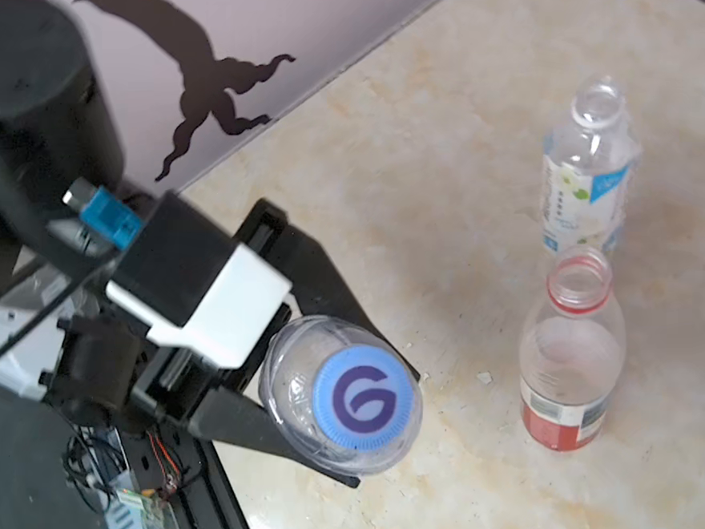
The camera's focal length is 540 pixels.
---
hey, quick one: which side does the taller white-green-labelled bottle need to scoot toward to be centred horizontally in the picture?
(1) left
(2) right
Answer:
1
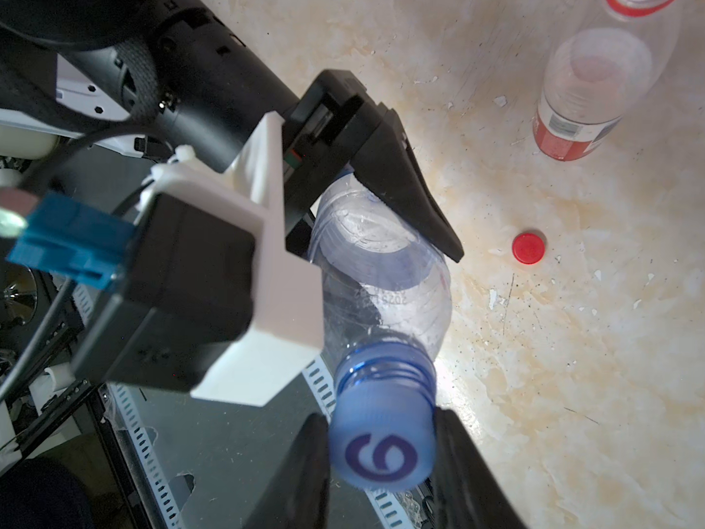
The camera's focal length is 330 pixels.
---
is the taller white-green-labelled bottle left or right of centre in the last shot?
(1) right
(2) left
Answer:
1
